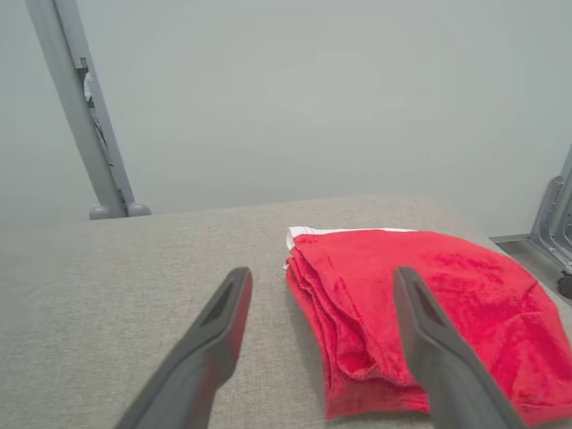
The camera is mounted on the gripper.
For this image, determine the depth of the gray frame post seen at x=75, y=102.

64.2 cm.

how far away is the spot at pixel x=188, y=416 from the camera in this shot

6.2 cm.

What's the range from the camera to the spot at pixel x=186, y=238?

35.3 cm.

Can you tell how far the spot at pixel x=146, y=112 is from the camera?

65.8 cm.

